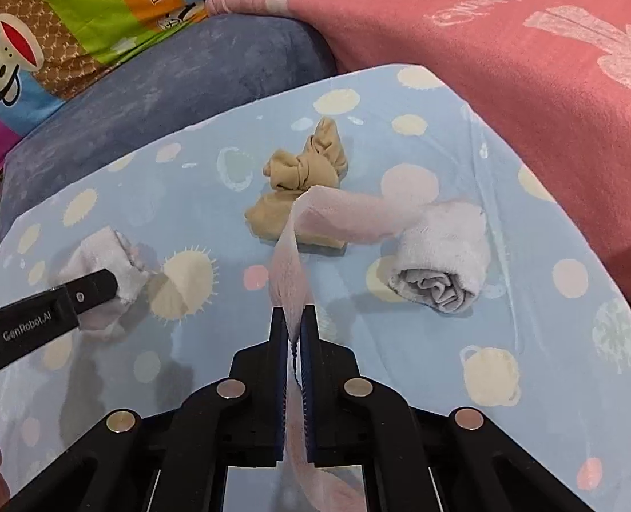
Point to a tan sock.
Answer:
[304, 186]

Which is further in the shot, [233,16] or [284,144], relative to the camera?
[233,16]

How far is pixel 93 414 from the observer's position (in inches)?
8.35

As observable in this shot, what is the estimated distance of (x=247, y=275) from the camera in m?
0.252

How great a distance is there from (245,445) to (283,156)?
0.658 ft

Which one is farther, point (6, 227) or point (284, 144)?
point (6, 227)

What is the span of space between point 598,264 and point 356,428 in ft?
0.734

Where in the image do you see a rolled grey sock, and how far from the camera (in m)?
(440, 260), 0.178 m

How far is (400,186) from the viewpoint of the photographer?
0.268 m

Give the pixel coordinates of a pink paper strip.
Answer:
(292,271)

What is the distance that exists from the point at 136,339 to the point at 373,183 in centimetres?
22.1

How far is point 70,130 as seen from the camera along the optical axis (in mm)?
554

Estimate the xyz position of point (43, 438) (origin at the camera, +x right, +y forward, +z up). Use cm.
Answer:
(-22.6, 20.5, -16.2)

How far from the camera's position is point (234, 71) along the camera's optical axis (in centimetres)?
54.7

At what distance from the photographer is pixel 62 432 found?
206 mm

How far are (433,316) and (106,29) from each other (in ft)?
2.961

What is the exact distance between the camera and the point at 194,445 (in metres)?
0.061

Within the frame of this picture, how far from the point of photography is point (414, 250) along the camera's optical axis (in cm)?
19.0

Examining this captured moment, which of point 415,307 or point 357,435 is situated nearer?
point 357,435

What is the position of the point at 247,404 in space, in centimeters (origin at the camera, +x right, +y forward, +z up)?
(-1.6, 7.8, -3.5)
